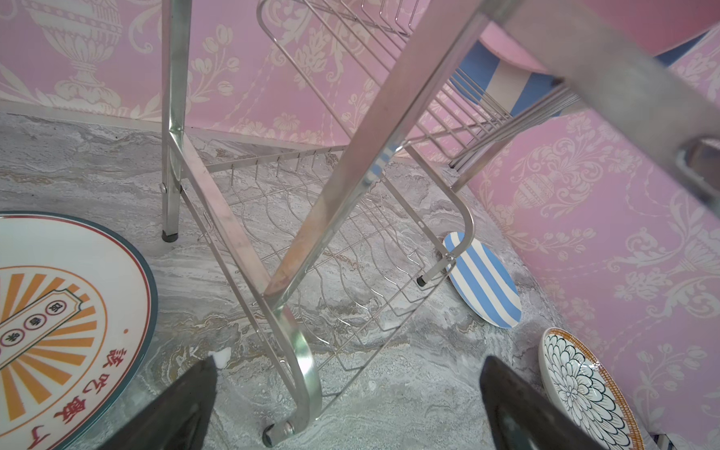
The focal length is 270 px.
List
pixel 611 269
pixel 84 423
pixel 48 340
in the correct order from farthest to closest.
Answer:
pixel 611 269, pixel 48 340, pixel 84 423

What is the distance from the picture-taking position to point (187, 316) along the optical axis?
276 mm

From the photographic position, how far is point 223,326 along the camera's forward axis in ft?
0.947

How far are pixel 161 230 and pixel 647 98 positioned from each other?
38.7 cm

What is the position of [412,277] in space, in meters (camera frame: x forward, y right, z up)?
(0.479, 0.089, -0.084)

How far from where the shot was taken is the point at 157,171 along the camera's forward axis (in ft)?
1.142

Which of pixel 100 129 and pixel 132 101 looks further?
pixel 132 101

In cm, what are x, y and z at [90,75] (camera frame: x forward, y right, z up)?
(33.1, -35.1, 18.2)

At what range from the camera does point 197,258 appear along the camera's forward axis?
312 mm

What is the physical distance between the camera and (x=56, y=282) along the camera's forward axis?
23.1cm

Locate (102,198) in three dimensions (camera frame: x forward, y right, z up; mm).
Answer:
(295, -293, 28)

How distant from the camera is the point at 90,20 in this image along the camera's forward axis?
29.3 centimetres

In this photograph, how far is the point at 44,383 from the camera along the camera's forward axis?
198 millimetres

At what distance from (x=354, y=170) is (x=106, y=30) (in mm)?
419

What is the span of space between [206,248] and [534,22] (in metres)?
0.355

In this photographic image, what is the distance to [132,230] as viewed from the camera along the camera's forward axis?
11.53 inches

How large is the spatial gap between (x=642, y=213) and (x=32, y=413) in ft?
3.117

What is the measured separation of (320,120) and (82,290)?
433mm

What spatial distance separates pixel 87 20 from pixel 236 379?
0.412m

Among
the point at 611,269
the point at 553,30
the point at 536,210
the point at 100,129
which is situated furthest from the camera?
the point at 536,210

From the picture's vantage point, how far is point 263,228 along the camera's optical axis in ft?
1.257

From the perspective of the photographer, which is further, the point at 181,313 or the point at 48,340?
the point at 181,313

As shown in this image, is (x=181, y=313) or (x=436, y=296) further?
(x=436, y=296)
